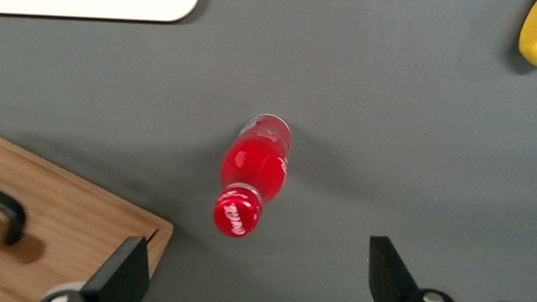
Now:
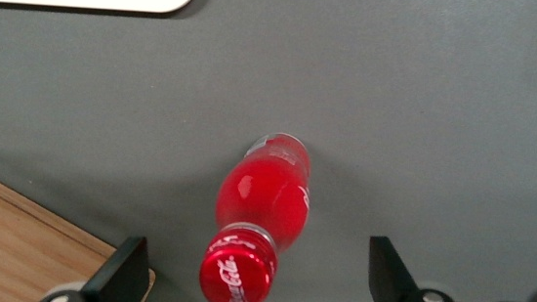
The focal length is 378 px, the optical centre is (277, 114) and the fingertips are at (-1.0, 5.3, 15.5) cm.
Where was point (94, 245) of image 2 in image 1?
[125, 206]
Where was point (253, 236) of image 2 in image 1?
[246, 192]
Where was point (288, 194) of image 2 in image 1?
[270, 164]
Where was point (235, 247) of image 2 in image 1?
[235, 198]
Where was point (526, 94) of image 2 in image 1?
[460, 80]
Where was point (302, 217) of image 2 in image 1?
[280, 179]
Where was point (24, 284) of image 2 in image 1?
[81, 233]
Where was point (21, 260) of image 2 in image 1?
[75, 216]
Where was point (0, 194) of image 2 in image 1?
[48, 168]
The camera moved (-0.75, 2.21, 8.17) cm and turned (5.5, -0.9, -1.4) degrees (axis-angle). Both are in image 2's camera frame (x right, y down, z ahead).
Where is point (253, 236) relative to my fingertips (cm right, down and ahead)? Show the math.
Same point in image 1: (246, 192)
Lens distortion: small
Corrected for the turn = (246, 192) rotated by (-5.5, 0.9, 1.4) degrees = (249, 230)
Disparity in y = 230 - 236 = -6 px, too small to triangulate
Depth by eye ~ 14.7 cm
Right of the camera = (x - centre x) * depth / focal length = (253 - 277) * 14.7 / 378 = -0.9 cm
Down from the camera = (y - centre y) * depth / focal length = (236 - 114) * 14.7 / 378 = 4.7 cm
From the fingertips = (right, down, depth) - fingertips = (-0.9, 4.7, 14.7) - (-1.0, 5.3, 15.5) = (0.1, -0.6, -0.8) cm
Between the fingers? yes
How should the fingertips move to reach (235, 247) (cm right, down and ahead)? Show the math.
Same point in image 1: (235, 198)
Lens distortion: small, but there's too little parallax to triangulate reliably
Depth by eye ~ 14.0 cm
Right of the camera = (x - centre x) * depth / focal length = (235 - 277) * 14.0 / 378 = -1.6 cm
Down from the camera = (y - centre y) * depth / focal length = (247 - 114) * 14.0 / 378 = 4.9 cm
From the fingertips = (right, down, depth) - fingertips = (-1.6, 4.9, 14.0) - (-1.0, 5.3, 15.5) = (-0.6, -0.4, -1.5) cm
Between the fingers? yes
